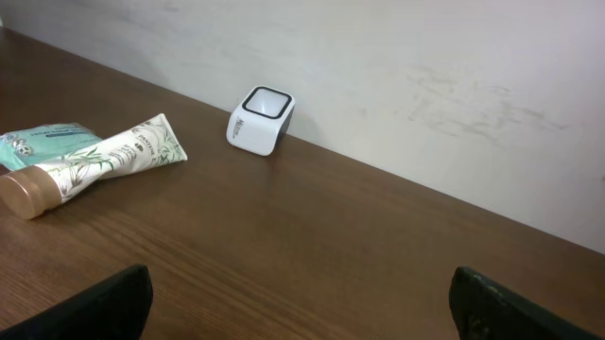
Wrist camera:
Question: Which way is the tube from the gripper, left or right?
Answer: Left, as far as I can tell.

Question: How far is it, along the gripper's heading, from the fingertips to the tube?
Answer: 186 millimetres in the pointing direction.

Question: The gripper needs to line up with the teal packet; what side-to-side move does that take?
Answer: From here, 303 millimetres to the left.

